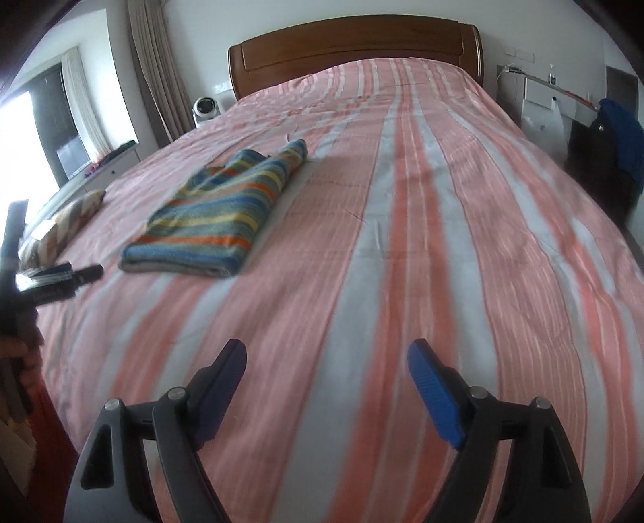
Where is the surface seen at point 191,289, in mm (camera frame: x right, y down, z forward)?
(-107, 12, 179)

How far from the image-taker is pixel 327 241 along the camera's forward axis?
197mm

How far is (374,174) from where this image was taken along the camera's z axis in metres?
0.277

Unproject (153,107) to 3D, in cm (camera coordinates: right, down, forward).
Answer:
(-154.4, -150.8, 142.6)

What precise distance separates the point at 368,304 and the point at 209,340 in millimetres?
104

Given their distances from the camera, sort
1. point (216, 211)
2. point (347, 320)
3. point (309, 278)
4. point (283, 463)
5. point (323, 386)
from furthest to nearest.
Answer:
point (216, 211) > point (309, 278) > point (347, 320) > point (323, 386) > point (283, 463)

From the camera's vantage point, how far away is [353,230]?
0.202 m

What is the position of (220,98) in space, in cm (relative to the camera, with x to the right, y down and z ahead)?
(-93.4, -157.9, 165.1)

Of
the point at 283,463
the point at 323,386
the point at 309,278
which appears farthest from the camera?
the point at 309,278

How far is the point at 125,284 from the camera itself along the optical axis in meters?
0.203

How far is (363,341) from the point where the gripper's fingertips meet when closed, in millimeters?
20

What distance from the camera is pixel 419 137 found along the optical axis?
38.2cm

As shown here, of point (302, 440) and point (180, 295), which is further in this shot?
point (180, 295)

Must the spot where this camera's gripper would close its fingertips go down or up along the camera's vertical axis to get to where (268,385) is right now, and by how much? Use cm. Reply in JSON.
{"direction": "down", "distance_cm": 2.2}

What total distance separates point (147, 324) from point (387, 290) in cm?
18.6

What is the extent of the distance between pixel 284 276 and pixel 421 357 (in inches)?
4.34

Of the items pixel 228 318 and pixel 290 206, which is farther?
pixel 290 206

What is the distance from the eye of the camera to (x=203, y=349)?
14.0cm

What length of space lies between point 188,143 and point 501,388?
987 mm

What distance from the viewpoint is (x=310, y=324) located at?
5.66 inches

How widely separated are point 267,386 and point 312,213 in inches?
6.38

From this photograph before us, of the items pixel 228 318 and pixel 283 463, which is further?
pixel 228 318

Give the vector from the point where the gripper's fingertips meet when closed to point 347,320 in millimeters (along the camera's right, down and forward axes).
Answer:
(12, -10, 13)

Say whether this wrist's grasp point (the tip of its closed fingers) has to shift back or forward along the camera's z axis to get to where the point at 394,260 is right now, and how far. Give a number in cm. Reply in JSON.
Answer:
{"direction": "forward", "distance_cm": 4.2}

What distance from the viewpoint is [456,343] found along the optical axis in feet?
0.400

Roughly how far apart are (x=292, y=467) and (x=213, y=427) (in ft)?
0.168

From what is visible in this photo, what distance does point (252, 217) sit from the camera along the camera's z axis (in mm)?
223
